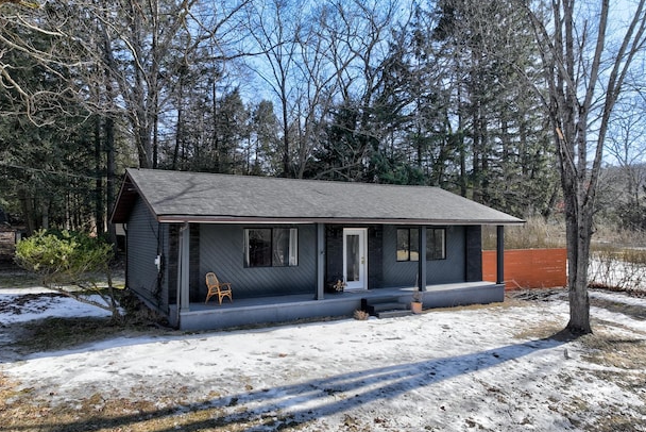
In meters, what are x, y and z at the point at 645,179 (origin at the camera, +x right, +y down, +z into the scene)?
(27.72, -3.14, 34.28)

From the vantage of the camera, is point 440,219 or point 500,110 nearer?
point 440,219

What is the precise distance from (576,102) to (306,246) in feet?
21.9

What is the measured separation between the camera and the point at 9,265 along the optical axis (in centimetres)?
1751

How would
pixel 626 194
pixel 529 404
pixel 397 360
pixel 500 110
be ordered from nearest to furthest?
pixel 529 404, pixel 397 360, pixel 500 110, pixel 626 194

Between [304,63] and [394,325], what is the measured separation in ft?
59.5

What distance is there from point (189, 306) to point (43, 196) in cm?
1383

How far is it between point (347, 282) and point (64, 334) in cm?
647

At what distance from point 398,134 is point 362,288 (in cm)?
1337

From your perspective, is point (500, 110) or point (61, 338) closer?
point (61, 338)

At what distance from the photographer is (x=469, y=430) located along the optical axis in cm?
419

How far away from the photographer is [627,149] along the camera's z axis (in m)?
26.3

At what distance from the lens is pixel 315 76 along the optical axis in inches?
899

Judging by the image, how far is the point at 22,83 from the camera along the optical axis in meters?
17.0

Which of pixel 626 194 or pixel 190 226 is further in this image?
pixel 626 194

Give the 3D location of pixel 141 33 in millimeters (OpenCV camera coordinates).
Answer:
(-7854, -7898, 17457)

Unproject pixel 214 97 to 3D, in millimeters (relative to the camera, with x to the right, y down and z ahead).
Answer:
(-6378, -6935, 23537)

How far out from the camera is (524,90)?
741 inches

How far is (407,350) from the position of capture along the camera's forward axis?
6.91 metres

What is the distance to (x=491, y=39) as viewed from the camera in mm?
8976

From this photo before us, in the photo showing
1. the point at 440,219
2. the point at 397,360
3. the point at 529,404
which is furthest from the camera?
the point at 440,219

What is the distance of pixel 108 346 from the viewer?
6.73 meters

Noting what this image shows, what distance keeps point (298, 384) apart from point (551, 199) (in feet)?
75.0
